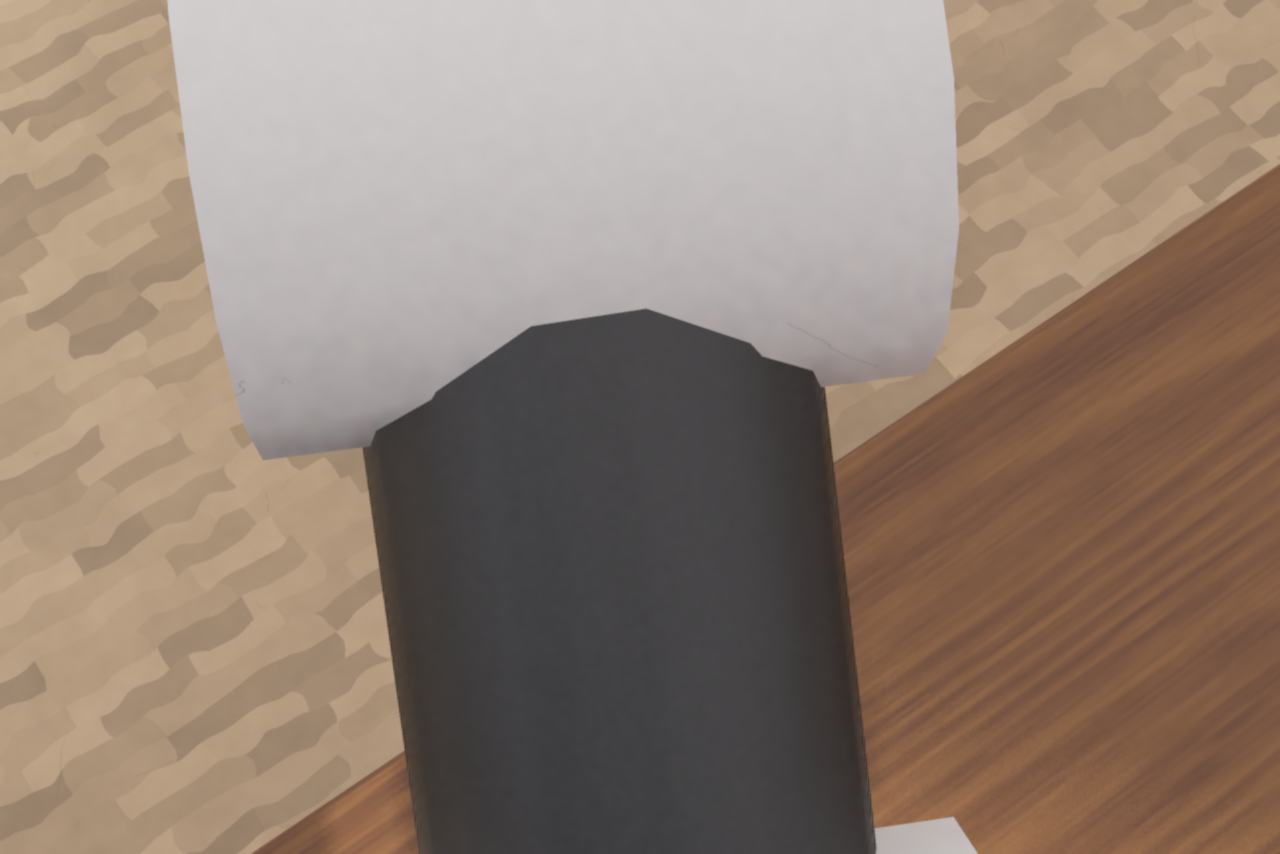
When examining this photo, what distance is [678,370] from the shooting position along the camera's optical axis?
0.260 meters

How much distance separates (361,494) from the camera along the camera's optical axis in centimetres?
139.4

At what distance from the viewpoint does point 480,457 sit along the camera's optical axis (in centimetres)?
26.2

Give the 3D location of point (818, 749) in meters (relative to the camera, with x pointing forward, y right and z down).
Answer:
(0.275, 0.023, 0.041)

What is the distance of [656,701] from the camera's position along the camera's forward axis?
263 mm

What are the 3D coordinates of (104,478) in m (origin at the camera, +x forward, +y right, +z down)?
(1.400, -0.345, 0.033)

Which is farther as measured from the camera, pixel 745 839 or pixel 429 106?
pixel 745 839

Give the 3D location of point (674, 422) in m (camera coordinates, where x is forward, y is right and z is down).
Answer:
(0.260, 0.004, -0.001)

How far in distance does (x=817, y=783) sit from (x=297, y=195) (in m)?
0.098

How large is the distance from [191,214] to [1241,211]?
3.393ft

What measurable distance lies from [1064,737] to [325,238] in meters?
0.310

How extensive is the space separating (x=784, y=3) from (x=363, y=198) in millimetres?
53

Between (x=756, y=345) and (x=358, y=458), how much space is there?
45.62 inches

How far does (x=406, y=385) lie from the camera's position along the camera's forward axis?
26.2 centimetres

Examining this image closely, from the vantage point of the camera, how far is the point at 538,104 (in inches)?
9.62

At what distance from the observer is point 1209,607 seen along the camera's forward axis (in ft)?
1.723

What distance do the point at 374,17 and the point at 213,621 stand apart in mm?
1146

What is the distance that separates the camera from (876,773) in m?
0.505

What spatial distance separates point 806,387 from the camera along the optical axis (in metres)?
0.275

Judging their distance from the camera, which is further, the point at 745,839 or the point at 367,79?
the point at 745,839
